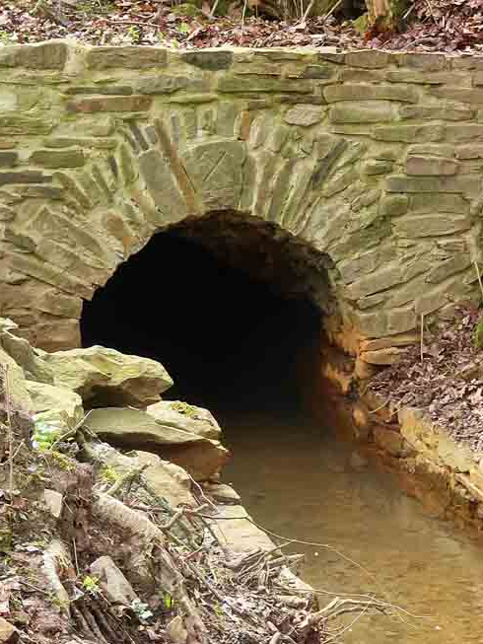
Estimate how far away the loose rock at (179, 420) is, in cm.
497.7
